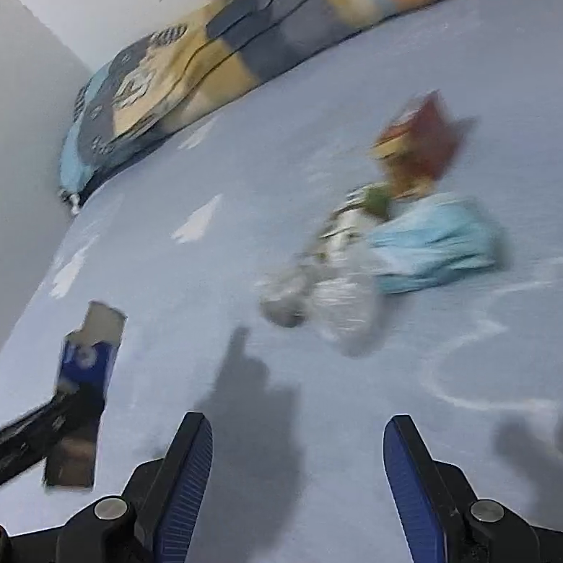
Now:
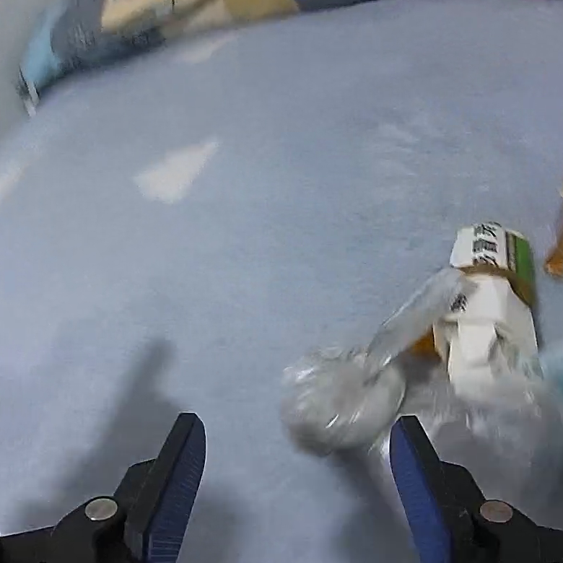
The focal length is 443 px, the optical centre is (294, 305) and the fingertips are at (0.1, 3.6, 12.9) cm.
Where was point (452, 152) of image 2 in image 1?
[354, 154]
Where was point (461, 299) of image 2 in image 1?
[334, 226]
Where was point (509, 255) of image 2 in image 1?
[368, 197]
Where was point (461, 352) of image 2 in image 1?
[332, 248]
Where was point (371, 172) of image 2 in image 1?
[306, 184]
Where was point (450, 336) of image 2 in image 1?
[321, 244]
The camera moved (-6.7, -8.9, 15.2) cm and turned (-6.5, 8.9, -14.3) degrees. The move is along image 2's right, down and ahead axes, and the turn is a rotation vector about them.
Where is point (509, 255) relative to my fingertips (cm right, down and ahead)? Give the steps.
In image 1: (368, 197)
Lens distortion: too large to triangulate
Depth by eye ≈ 17.1 cm
Right of the camera ≈ 9.1 cm
Down from the camera ≈ -2.1 cm
Offset = (right, down, depth) - fingertips = (9.1, -2.1, 17.1) - (0.1, 3.6, 12.9) = (9.0, -5.7, 4.2) cm
Between the fingers? no
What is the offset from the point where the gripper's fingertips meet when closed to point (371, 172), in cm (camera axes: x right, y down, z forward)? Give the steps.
In image 1: (306, 184)
Lens distortion: small
Without the rotation = (306, 184) rotated by (6.5, -8.9, 14.3) degrees = (274, 126)
Disparity in x = 274 - 371 = -97 px
Pixels from centre = 274 - 294 = -20 px
Depth = (focal length × move right - pixels from centre × move ahead) / disparity = (443 × (-6.7) - (-20) × 15.2) / (-97) = (-2968.1 - (-304)) / (-97) = -2664.1 / (-97) = 27.5 cm
Right of the camera ≈ 5.0 cm
Down from the camera ≈ -8.6 cm
Offset = (right, down, depth) - fingertips = (5.0, -8.6, 27.5) - (0.1, 3.6, 12.9) = (4.9, -12.2, 14.6) cm
Between the fingers? no
